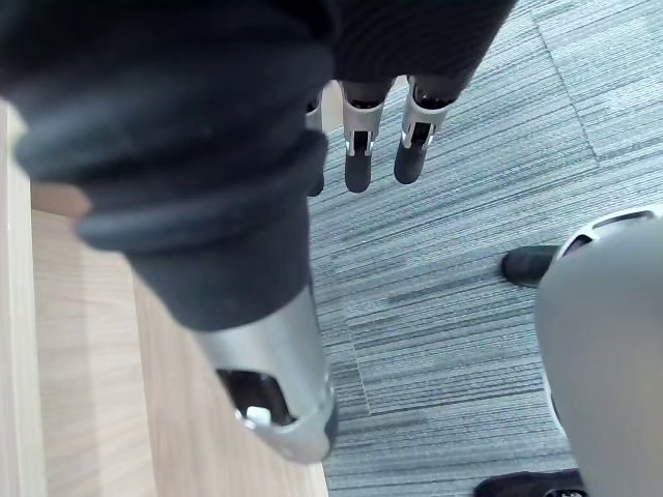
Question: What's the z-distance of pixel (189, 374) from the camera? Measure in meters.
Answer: 0.638 meters.

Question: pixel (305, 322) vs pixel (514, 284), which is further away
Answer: pixel (514, 284)

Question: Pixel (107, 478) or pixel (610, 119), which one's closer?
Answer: I'd say pixel (610, 119).

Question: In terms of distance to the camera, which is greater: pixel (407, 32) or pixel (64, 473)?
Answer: Pixel (64, 473).

